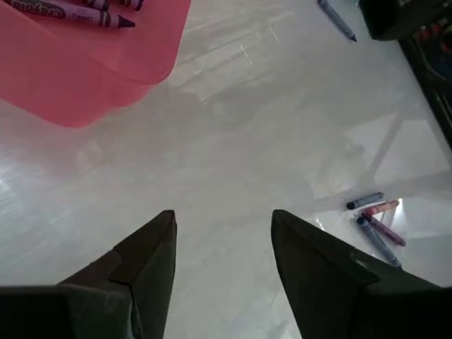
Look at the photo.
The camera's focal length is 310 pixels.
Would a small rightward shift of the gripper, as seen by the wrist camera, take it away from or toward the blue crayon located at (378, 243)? toward
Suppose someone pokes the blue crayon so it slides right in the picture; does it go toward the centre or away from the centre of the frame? away from the centre
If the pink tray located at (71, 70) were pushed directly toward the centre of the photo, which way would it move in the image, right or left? right
